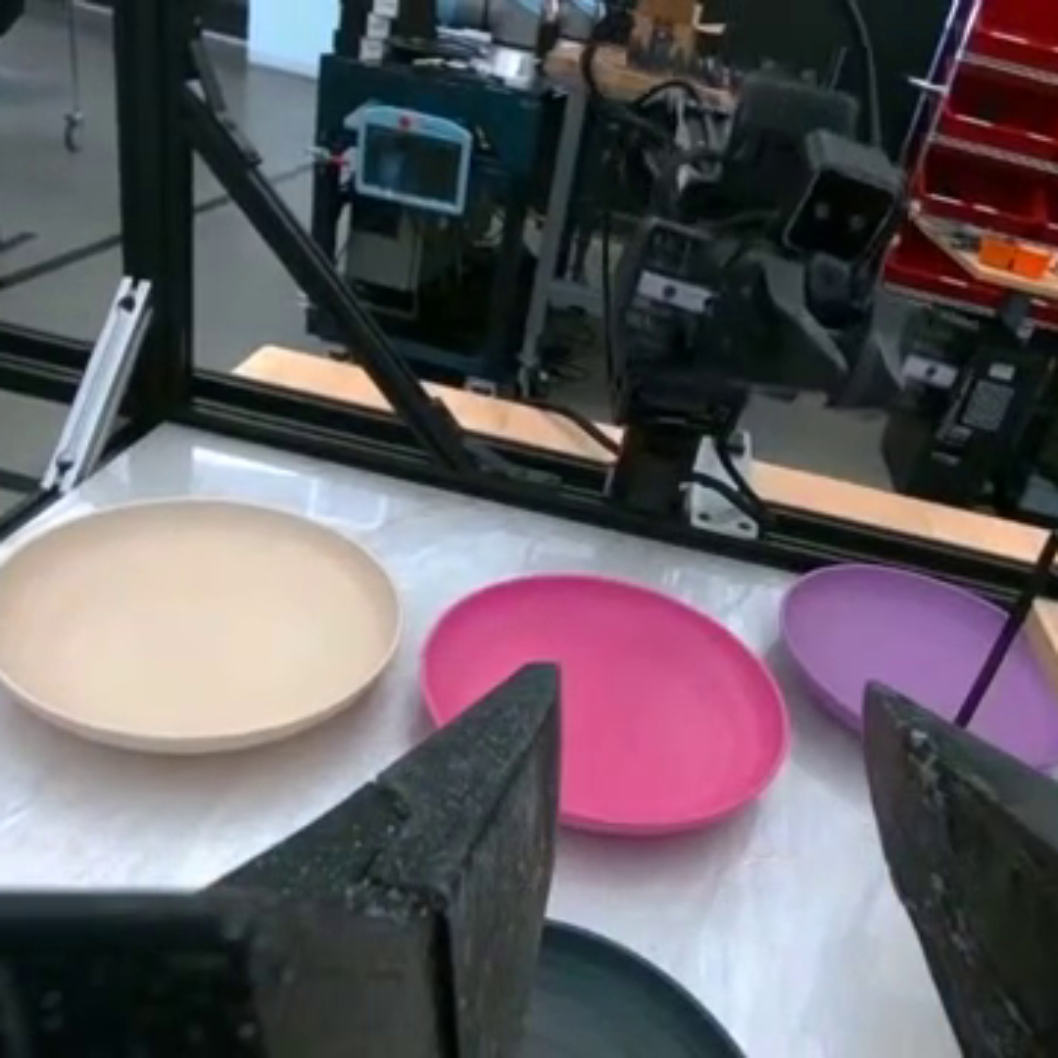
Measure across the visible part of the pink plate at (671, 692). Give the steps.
True span ≈ 18.4 cm
Opposite edges: (477, 592), (743, 805)
Span in the image = sqrt((743 - 477)^2 + (805 - 592)^2) = 341 px
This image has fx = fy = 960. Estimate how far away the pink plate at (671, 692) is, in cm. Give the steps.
Distance from the camera = focal length * true span / span in the image = 960 * 18.4 / 341 = 51.8 cm
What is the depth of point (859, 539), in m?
0.703
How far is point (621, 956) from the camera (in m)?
0.347
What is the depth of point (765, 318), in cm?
43.1
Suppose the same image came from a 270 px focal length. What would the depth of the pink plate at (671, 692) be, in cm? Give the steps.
Distance from the camera = focal length * true span / span in the image = 270 * 18.4 / 341 = 14.6 cm
